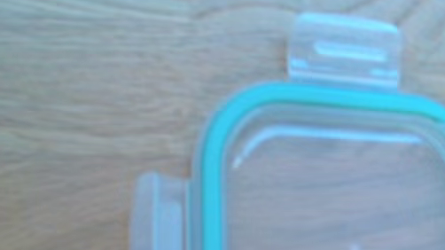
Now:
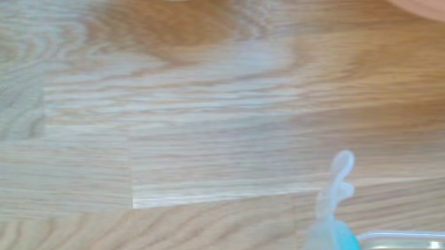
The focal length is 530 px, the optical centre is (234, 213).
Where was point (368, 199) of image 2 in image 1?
out of view
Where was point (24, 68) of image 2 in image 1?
out of view
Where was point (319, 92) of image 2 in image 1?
out of view
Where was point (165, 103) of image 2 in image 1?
out of view
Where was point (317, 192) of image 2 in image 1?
out of view
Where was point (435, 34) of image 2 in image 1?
out of view
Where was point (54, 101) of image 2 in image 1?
out of view
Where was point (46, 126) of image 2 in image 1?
out of view
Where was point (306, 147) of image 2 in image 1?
out of view
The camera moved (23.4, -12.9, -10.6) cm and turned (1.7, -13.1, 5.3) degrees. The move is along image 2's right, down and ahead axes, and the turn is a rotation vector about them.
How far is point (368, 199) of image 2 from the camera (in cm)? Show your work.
Match in image 1: out of view, so can't triangulate
Estimated depth ≈ 33.6 cm
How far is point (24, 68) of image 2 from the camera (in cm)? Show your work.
Match in image 1: out of view, so can't triangulate
Estimated depth ≈ 34.0 cm
